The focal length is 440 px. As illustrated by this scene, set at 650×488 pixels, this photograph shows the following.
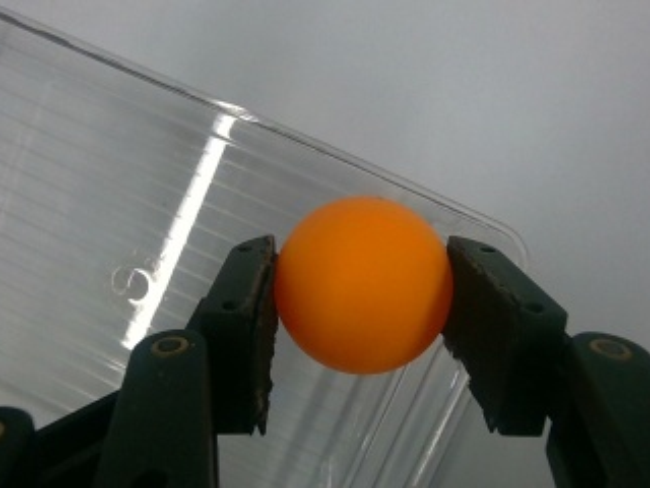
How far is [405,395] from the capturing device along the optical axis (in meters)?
0.20

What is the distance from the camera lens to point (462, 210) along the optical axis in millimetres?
194

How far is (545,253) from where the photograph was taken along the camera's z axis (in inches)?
7.56

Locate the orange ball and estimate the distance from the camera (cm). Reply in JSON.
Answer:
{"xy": [362, 283], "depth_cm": 7.6}

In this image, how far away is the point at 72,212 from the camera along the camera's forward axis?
0.21 m

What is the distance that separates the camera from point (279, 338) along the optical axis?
0.20m

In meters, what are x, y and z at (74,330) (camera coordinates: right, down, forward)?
(-0.120, 0.041, 0.209)

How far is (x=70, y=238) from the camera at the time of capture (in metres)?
0.21

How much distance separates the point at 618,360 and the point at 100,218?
20.6 cm

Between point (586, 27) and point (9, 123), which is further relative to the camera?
point (9, 123)

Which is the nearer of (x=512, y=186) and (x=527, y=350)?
(x=527, y=350)

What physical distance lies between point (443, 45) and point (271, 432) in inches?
7.46

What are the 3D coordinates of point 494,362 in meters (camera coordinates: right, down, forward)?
(0.029, 0.020, 0.076)

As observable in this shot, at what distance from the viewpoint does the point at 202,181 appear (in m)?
0.20

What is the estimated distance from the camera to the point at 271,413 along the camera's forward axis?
20.3 cm

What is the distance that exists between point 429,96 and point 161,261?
0.14 metres
